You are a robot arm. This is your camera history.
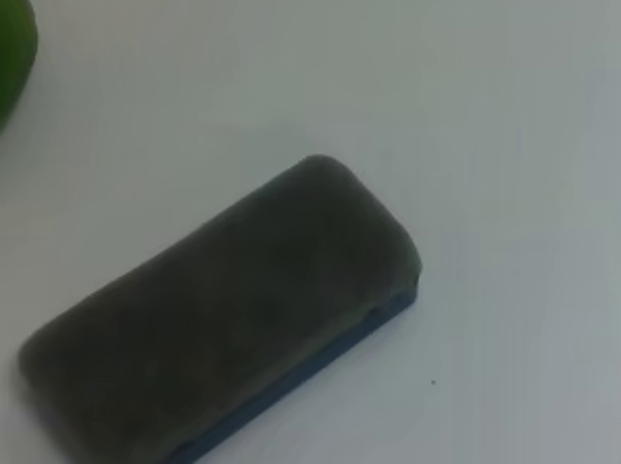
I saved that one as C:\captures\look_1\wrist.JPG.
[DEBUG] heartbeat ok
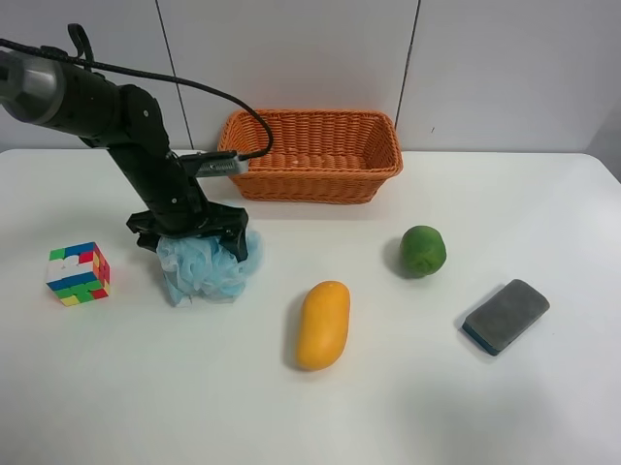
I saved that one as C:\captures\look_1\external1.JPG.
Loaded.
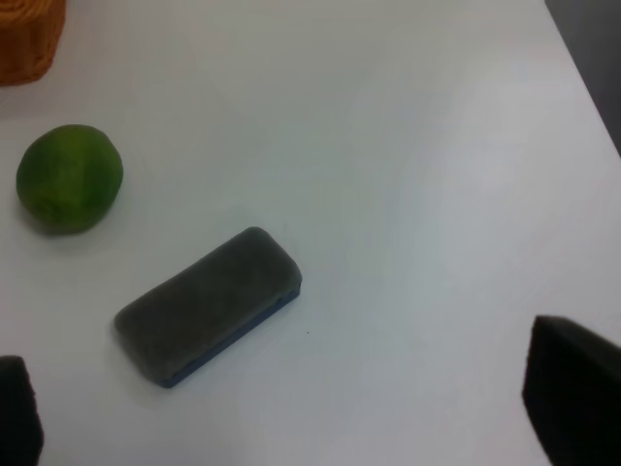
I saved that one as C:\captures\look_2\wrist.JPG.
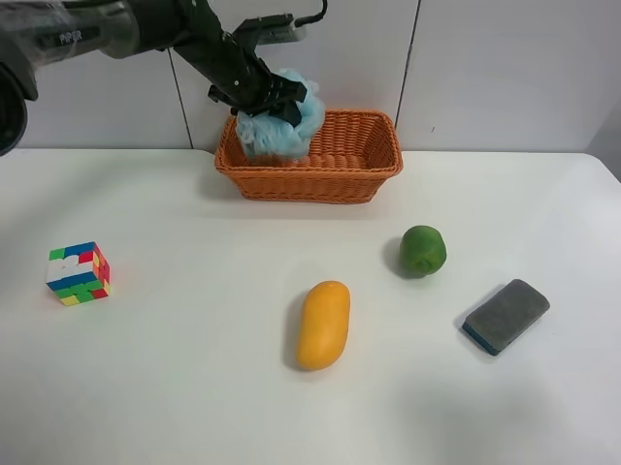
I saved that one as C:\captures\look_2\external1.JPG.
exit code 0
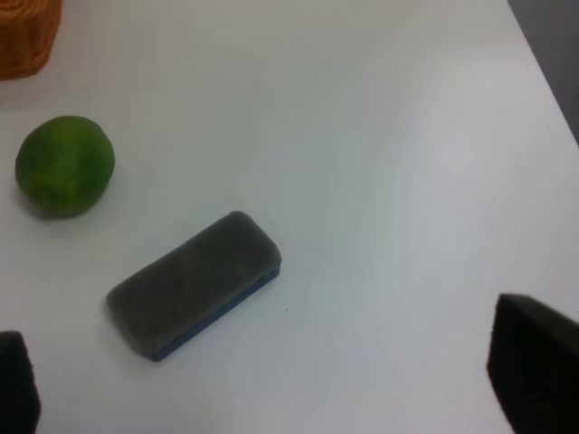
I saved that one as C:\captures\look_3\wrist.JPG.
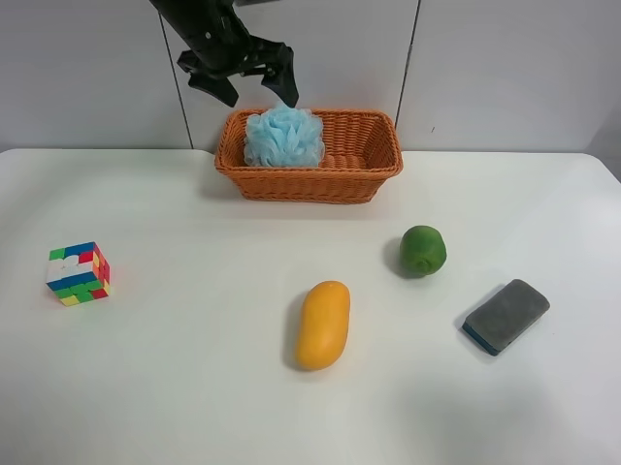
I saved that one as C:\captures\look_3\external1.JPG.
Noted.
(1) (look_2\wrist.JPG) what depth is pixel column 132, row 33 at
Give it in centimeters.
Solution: 40.6 cm.
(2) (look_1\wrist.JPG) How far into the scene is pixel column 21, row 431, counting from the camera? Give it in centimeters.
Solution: 29.9 cm.
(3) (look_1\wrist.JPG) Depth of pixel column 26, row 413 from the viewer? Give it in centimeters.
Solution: 30.1 cm.
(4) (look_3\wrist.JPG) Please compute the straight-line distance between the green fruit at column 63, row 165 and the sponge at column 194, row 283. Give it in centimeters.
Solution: 10.0 cm.
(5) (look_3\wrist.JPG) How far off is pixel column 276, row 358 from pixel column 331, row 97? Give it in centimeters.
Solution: 19.4 cm.
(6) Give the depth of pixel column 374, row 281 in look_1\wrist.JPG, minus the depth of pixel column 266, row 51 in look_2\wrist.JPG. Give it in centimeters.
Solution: -11.9 cm.
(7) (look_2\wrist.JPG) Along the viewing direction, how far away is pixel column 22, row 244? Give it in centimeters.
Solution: 32.6 cm.
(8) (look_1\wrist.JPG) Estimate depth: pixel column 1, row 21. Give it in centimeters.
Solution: 30.7 cm.
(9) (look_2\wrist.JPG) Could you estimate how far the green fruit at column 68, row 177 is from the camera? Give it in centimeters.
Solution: 31.0 cm.
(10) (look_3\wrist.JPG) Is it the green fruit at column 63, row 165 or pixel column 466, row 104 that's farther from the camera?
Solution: Pixel column 466, row 104.
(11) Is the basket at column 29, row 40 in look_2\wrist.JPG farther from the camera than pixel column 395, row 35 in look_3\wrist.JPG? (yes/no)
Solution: No.
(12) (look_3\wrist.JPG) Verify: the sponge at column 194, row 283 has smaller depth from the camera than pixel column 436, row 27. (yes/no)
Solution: Yes.
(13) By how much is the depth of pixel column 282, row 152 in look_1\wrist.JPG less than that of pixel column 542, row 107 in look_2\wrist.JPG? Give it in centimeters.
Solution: 9.0 cm.
